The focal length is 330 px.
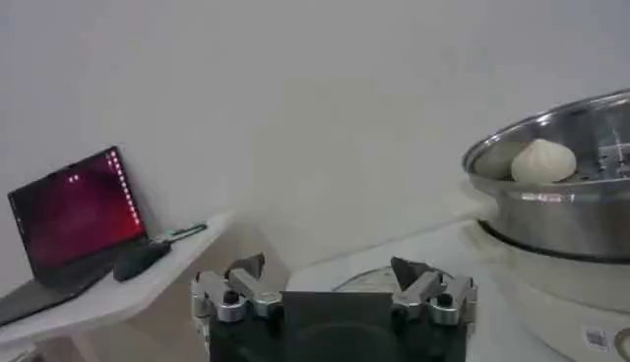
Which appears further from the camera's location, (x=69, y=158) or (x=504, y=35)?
(x=69, y=158)

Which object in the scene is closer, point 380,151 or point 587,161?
point 587,161

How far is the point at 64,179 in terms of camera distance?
839mm

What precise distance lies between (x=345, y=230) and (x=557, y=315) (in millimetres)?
487

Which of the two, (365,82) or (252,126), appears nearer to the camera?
(365,82)

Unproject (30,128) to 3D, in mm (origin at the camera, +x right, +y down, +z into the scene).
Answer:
(-735, -138, 838)

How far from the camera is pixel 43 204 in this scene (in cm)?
85.5

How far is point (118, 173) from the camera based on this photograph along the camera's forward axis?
811 mm

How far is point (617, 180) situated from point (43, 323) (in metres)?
0.748

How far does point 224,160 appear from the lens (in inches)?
30.73

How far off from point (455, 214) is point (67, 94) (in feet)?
3.022

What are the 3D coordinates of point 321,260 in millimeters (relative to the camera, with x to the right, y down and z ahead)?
(22, 197, 812)

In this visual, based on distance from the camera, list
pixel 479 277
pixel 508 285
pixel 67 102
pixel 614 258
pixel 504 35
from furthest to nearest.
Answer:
pixel 67 102 > pixel 504 35 > pixel 479 277 > pixel 508 285 > pixel 614 258

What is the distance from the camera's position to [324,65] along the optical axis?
687 millimetres

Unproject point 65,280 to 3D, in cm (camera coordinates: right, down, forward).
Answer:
(-53.5, 21.5, 69.7)

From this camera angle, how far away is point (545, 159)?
16.45 inches

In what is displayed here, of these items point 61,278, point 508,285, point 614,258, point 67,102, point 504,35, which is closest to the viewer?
point 614,258

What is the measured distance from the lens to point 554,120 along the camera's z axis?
453mm

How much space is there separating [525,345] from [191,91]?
0.764 metres

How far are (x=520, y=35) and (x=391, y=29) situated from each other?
237 mm

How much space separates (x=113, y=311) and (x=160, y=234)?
41.3 cm

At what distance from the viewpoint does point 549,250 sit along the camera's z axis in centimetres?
28.9

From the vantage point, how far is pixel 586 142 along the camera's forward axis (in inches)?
17.50
